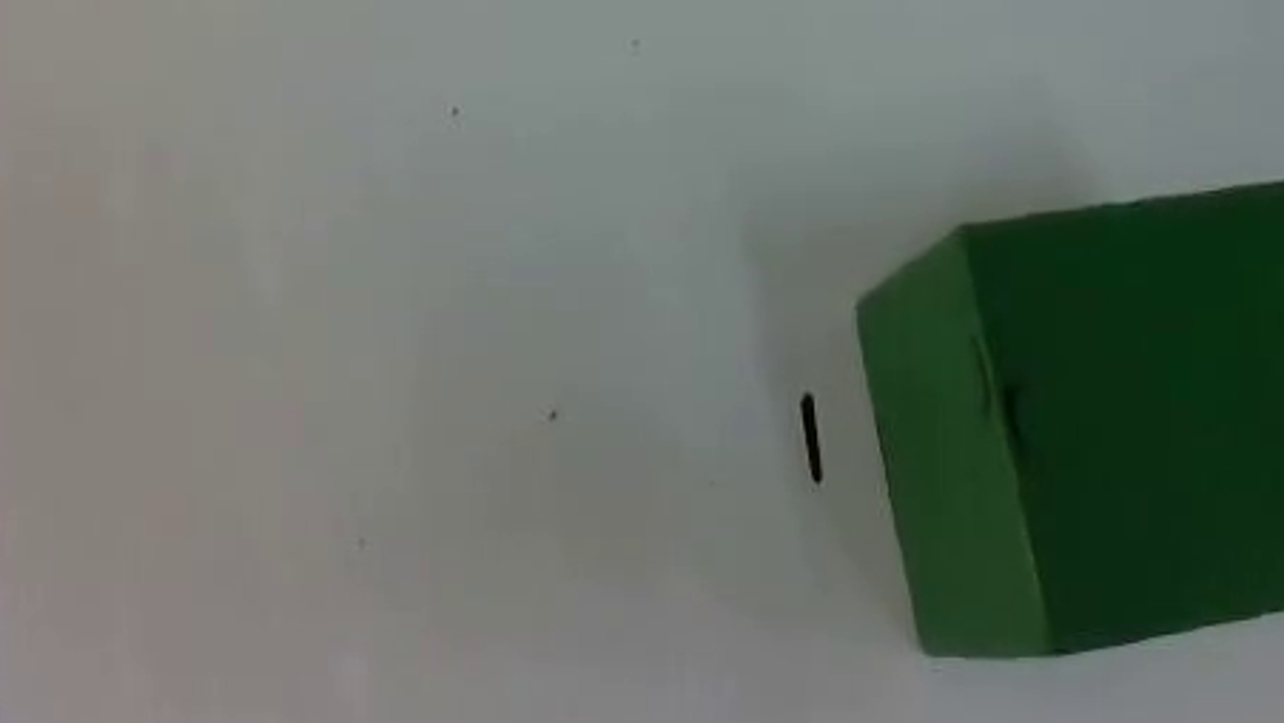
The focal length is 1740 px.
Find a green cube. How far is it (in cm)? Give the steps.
Position in the image: (1134, 428)
Endpoints: (1093, 210), (1178, 631)
Size in the image = √((1178 - 1093)² + (631 - 210)²) = 429 px
True size ≈ 4.8 cm
Distance from the camera = focal length × true size / size in the image = 1740 × 4.8 / 429 = 19.5 cm
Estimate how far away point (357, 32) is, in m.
0.243
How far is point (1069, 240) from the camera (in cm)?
20.3
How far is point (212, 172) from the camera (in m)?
0.233
